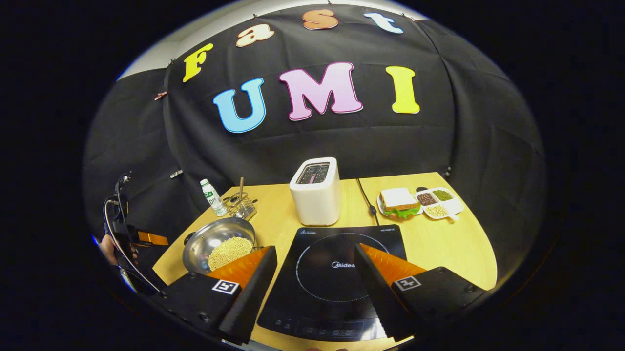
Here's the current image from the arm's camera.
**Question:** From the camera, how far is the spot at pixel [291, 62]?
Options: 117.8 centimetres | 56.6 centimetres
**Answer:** 56.6 centimetres

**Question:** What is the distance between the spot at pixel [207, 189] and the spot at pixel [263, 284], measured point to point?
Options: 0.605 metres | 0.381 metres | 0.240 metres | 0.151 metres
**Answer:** 0.605 metres

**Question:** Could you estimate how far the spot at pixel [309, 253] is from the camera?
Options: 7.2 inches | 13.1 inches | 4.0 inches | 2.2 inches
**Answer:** 13.1 inches

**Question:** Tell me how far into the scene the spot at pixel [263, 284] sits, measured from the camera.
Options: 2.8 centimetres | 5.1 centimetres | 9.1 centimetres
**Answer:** 9.1 centimetres

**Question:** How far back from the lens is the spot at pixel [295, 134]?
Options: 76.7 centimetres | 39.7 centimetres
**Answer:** 76.7 centimetres

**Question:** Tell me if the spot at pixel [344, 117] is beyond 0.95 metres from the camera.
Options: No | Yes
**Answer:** No

